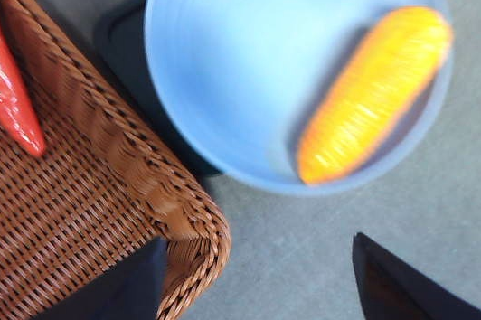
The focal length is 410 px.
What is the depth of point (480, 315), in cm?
7.8
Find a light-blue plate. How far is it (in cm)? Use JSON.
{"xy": [235, 47], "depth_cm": 31.1}
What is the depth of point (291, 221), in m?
0.338
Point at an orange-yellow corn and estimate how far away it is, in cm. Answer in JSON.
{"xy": [372, 92], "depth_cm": 27.7}
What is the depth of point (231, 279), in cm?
32.6
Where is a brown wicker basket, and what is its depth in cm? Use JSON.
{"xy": [74, 202], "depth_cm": 31.2}
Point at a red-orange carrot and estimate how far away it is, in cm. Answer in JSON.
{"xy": [2, 65], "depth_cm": 28.7}
